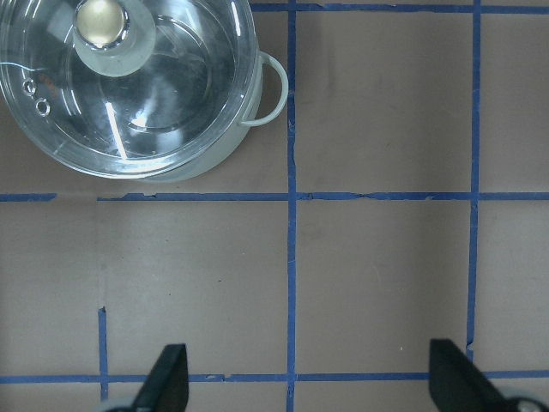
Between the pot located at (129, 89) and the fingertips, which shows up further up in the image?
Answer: the pot located at (129, 89)
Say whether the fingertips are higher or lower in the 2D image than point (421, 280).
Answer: lower
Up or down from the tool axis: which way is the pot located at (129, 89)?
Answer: up
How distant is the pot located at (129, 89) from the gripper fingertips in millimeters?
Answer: roughly 346 millimetres
